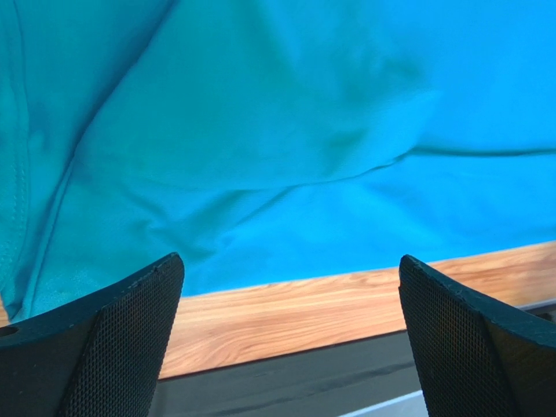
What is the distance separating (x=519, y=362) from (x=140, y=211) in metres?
0.183

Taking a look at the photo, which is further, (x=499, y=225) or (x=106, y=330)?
(x=499, y=225)

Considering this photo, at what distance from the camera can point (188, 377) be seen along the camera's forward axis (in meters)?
0.288

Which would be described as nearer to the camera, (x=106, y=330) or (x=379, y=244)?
(x=106, y=330)

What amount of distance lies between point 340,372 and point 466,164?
9.07 inches

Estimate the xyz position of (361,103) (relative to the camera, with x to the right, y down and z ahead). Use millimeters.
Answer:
(50, -62, 222)

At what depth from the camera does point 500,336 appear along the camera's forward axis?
7.3 cm

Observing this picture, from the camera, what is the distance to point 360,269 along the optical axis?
30.1 centimetres

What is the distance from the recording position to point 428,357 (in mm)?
112

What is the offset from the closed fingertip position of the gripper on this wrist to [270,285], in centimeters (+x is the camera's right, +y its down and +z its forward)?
(-1.0, 3.5, 12.3)

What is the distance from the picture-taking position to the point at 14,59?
151 mm

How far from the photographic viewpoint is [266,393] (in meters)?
0.336

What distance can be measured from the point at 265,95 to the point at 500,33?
0.163 metres

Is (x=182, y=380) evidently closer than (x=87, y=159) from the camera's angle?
No

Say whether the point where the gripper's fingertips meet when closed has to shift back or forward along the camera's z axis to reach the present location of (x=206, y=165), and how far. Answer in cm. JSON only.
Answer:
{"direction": "forward", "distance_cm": 5.6}

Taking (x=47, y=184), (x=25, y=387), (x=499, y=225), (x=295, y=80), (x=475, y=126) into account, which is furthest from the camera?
(x=499, y=225)

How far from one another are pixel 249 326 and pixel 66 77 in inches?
7.99

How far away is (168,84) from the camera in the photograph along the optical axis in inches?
6.96

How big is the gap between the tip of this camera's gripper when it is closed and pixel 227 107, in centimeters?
9.0

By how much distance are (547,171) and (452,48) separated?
188mm

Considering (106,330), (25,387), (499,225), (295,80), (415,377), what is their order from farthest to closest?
1. (415,377)
2. (499,225)
3. (295,80)
4. (106,330)
5. (25,387)

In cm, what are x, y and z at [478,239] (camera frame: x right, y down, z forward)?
(19.1, 2.9, 34.8)

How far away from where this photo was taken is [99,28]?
0.512 feet

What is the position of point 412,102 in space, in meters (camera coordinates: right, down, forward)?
(0.085, -0.067, 0.235)

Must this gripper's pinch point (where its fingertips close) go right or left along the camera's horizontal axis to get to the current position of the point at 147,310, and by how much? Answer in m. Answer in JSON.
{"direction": "left", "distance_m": 0.043}

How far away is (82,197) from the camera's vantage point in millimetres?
189

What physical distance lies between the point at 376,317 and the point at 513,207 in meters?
0.165
